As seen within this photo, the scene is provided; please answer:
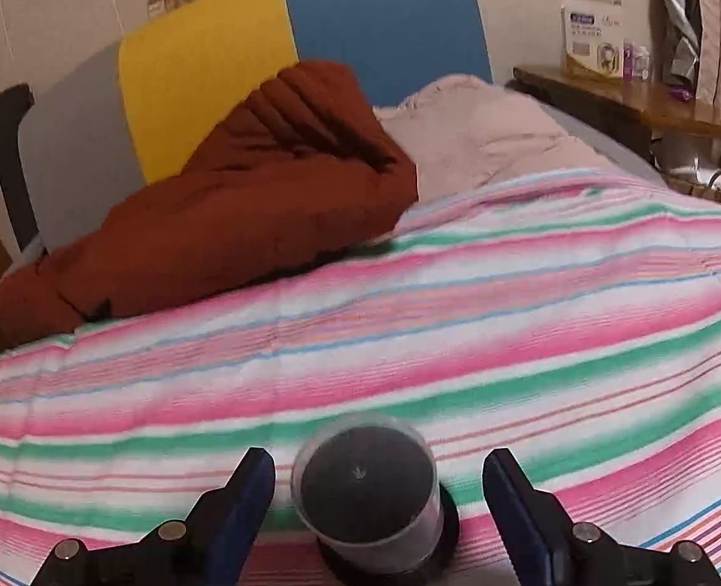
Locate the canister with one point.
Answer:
(366, 493)

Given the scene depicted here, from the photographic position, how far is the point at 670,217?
10.30 inches

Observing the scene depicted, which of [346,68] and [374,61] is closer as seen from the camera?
[346,68]

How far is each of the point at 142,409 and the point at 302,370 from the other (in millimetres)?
109

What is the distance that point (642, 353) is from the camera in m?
0.174

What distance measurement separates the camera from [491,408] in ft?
0.562

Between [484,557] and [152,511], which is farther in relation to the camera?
[152,511]

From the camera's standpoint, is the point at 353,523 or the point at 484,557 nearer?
the point at 353,523

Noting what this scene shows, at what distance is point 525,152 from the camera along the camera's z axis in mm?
375

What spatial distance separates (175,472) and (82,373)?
14.9 cm

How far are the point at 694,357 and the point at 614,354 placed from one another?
0.190 ft

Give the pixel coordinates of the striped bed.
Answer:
(575, 313)

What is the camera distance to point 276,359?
219mm

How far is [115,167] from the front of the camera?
0.706 meters

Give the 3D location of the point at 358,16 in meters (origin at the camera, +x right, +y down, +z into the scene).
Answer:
(-0.010, -0.550, 0.621)

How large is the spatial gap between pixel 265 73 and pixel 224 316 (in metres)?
0.607

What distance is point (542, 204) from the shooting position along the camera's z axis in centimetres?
30.2

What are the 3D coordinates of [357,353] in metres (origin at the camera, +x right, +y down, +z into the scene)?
(-0.002, 0.034, 0.213)

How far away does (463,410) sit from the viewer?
17.4 cm
